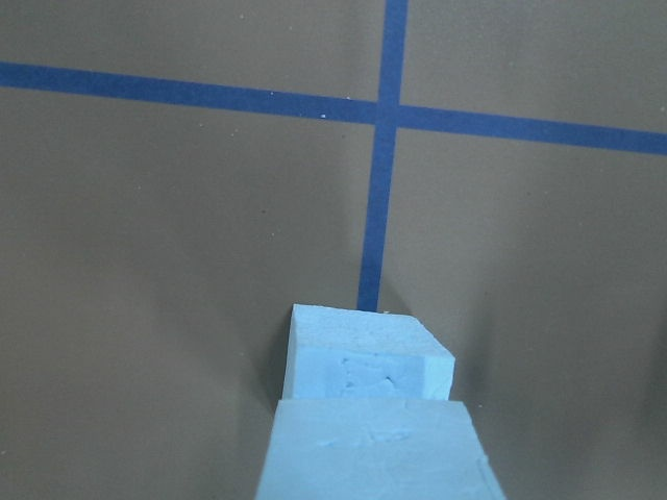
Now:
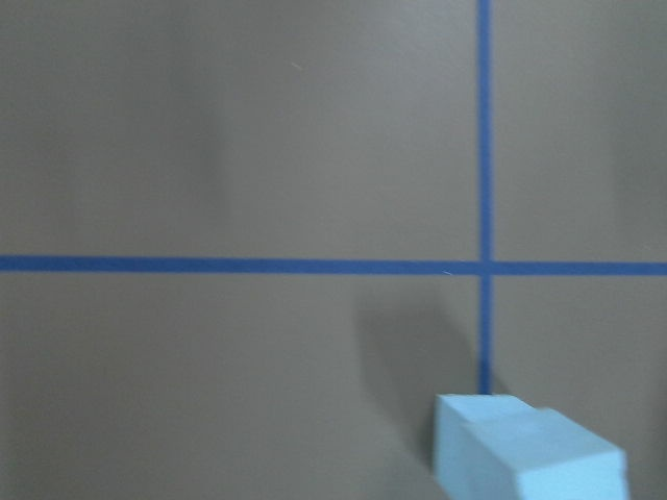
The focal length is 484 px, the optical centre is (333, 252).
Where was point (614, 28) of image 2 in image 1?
out of view
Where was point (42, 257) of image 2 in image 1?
out of view
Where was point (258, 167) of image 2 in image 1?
out of view
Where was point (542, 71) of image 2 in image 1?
out of view
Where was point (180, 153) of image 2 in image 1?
out of view
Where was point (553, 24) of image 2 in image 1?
out of view
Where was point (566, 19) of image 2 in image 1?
out of view
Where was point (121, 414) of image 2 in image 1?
out of view
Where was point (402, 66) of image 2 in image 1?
out of view
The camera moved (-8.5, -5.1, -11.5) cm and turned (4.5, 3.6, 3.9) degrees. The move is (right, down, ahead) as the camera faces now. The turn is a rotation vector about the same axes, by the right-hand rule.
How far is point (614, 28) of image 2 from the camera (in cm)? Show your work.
Match in image 1: out of view, so can't triangulate
Depth ~ 34.3 cm
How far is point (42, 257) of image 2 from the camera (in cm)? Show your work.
Match in image 1: out of view, so can't triangulate
Depth ~ 29.4 cm
